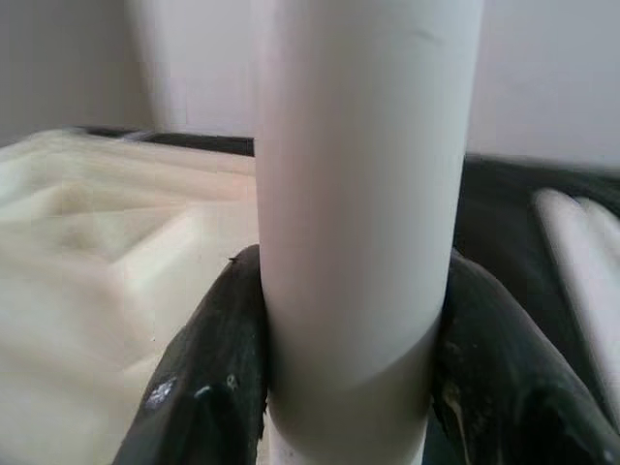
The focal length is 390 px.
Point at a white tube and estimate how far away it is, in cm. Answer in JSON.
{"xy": [366, 79], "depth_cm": 5.4}
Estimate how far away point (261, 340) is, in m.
0.07
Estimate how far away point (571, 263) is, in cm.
26.2
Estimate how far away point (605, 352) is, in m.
0.19
